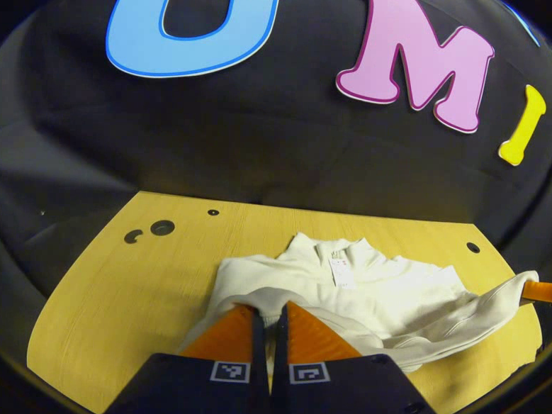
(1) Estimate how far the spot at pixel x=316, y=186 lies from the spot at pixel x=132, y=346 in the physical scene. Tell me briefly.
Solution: 19.4 in or so.
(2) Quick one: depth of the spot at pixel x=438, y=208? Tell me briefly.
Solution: 20.8 in from the camera.
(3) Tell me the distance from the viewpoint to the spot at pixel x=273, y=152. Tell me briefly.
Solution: Approximately 16.8 in.
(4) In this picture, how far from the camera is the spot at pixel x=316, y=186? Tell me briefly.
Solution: It's 19.6 in away.
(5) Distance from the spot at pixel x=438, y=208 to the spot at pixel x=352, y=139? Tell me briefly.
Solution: 14.9 in or so.
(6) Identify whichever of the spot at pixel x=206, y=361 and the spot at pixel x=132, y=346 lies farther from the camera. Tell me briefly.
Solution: I think the spot at pixel x=132, y=346.
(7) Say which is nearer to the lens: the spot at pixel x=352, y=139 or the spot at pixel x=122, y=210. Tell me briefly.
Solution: Closer: the spot at pixel x=352, y=139
